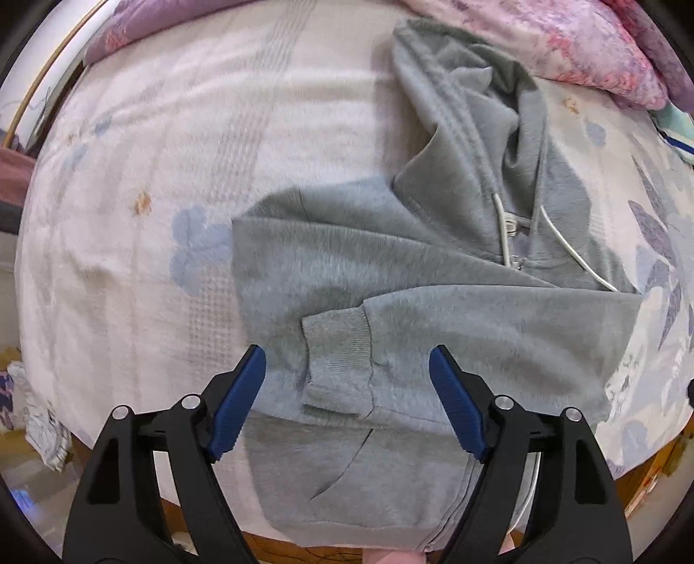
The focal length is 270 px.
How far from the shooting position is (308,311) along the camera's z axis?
22.4 cm

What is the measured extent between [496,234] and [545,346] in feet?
0.386

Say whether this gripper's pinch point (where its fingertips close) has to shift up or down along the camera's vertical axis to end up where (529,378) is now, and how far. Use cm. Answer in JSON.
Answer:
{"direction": "down", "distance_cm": 5.5}

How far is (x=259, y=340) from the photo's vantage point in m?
0.235

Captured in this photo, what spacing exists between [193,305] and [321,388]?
0.599 feet

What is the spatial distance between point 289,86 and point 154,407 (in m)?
0.463

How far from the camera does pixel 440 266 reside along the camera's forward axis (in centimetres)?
21.1

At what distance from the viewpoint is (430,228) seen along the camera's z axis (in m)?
0.224

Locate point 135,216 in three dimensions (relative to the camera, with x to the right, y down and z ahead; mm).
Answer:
(-292, -95, 282)

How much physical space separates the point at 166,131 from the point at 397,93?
32.6 cm

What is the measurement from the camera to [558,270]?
207mm

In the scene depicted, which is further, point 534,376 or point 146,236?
point 146,236

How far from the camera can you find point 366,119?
251 millimetres

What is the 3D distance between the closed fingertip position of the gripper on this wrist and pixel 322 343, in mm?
90

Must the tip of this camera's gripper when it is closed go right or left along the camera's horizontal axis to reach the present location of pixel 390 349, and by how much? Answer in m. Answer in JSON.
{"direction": "right", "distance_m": 0.038}

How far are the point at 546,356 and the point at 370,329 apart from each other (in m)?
0.176

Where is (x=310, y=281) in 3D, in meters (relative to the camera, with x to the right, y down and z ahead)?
(-0.027, -0.002, 0.219)

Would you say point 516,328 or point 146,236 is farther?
point 146,236

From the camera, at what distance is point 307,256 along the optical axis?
22.1 centimetres

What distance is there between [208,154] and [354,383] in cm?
30.4

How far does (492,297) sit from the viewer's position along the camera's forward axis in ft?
0.670

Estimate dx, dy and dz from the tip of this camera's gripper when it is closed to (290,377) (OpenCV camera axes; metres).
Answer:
(-0.048, 0.049, 0.098)

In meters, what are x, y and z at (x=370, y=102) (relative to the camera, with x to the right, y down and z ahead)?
(0.030, -0.206, 0.251)

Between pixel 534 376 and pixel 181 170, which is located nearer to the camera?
pixel 534 376

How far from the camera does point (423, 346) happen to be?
0.210m
